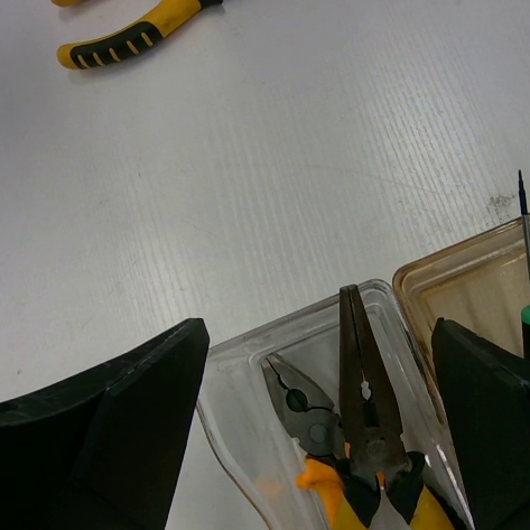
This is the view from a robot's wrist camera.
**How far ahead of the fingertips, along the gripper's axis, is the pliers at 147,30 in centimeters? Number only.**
16.7

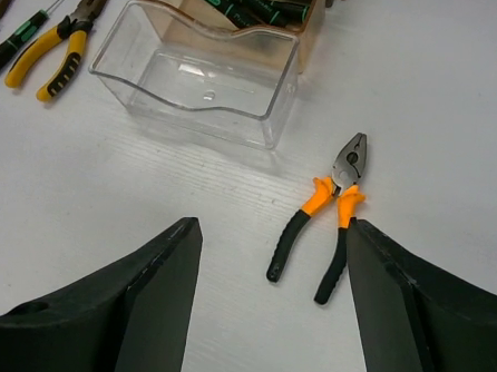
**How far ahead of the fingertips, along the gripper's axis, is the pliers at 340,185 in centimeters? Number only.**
14.2

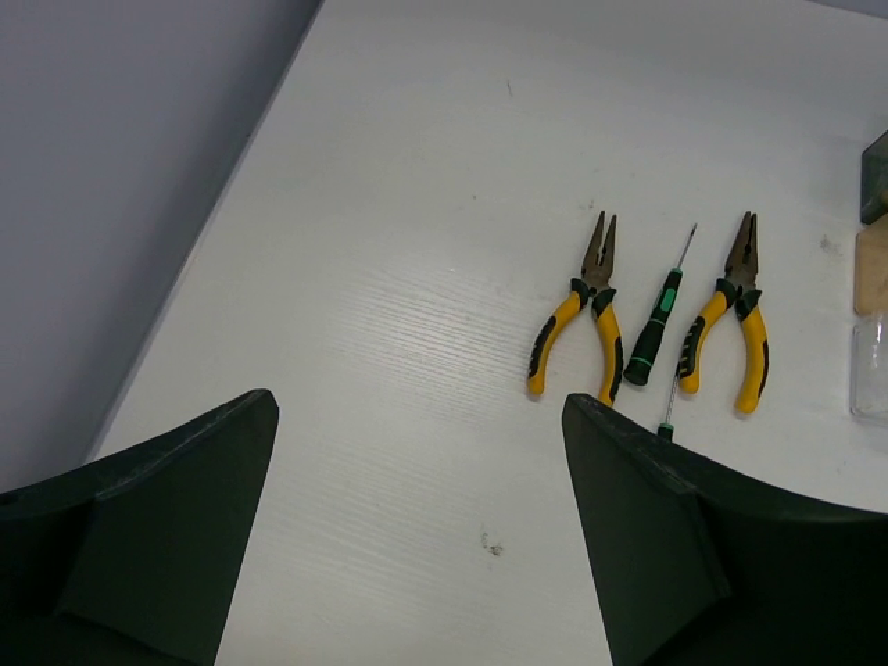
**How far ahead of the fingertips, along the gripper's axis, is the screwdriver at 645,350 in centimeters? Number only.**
16.2

